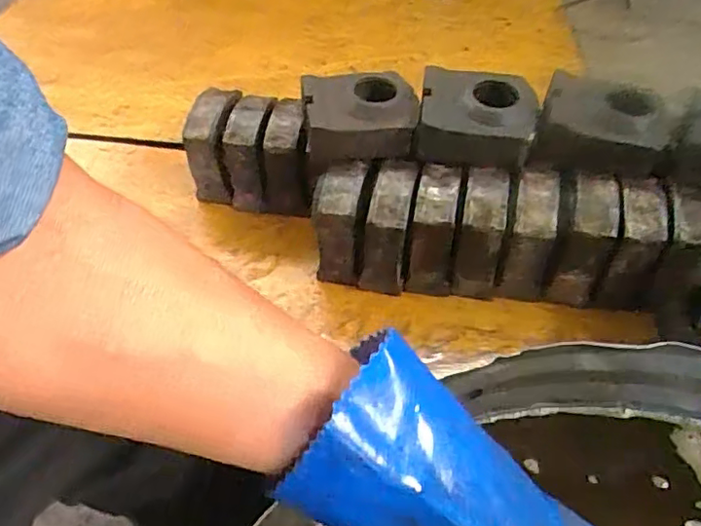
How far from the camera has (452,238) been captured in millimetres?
914

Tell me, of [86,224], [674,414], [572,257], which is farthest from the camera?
[572,257]

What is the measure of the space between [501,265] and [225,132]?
20.70 inches

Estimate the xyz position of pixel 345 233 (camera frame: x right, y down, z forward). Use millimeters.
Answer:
(-9, -47, 944)

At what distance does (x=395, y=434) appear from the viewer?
0.233m

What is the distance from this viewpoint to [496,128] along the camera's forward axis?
924 millimetres

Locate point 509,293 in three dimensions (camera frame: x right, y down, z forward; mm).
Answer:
(262, 50, 973)

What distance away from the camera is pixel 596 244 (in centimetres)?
87.6

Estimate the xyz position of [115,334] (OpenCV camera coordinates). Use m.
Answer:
(-0.088, 0.027, 0.221)

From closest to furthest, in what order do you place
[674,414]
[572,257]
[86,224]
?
[86,224] → [674,414] → [572,257]

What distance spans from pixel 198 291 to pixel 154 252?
0.075ft

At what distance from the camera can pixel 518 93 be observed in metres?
0.952

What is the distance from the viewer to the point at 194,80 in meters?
1.599

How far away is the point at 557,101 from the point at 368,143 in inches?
12.02

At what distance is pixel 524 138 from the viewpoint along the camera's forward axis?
2.969 feet

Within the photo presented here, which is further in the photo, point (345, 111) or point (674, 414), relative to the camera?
point (345, 111)

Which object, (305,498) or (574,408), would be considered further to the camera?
(574,408)

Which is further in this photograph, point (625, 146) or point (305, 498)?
point (625, 146)

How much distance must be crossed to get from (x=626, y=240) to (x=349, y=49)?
39.06 inches

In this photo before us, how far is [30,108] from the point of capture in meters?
0.209

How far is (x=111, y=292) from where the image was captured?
222 mm

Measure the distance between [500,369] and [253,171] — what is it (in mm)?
758

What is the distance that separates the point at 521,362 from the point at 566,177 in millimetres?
599
